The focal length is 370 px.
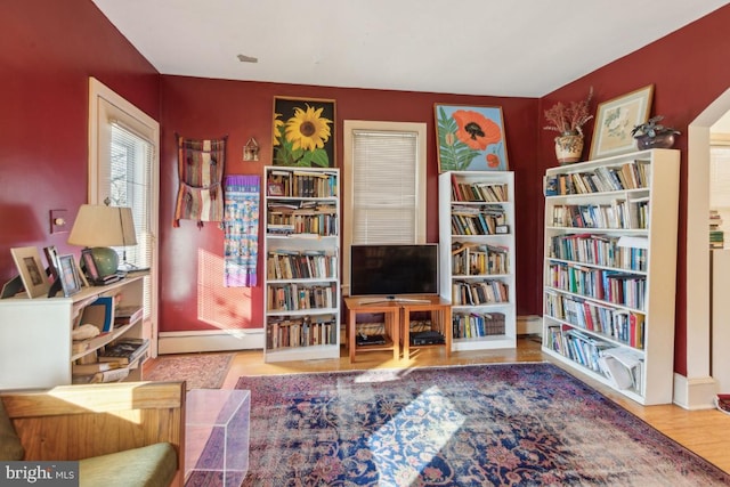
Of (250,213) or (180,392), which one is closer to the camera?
(180,392)

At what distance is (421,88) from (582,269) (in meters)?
2.45

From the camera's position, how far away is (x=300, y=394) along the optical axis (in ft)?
9.37

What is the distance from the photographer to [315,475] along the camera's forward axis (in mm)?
1936

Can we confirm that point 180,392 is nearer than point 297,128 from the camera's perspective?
Yes

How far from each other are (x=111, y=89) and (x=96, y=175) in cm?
69

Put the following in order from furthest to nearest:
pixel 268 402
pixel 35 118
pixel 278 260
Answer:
1. pixel 278 260
2. pixel 268 402
3. pixel 35 118

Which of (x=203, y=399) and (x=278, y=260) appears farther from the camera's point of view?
(x=278, y=260)

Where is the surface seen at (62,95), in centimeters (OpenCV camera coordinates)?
(-178, -87, 218)

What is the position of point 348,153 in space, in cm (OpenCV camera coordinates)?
(-18, -97, 397)

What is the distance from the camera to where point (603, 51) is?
315cm

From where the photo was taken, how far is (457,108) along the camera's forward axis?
164 inches

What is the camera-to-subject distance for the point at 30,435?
139cm

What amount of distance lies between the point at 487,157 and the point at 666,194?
1807 millimetres

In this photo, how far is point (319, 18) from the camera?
2.64 m

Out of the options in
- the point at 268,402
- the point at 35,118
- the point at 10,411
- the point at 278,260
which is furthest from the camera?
the point at 278,260

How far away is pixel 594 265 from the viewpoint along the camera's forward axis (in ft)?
10.6

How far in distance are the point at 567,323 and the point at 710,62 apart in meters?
2.28

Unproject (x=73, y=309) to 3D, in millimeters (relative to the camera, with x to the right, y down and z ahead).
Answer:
(-1330, 302, 1687)

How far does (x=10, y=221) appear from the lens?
5.86 ft

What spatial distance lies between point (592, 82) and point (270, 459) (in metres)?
4.15

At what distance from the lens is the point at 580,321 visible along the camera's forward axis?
338 cm

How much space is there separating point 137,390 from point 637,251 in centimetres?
333
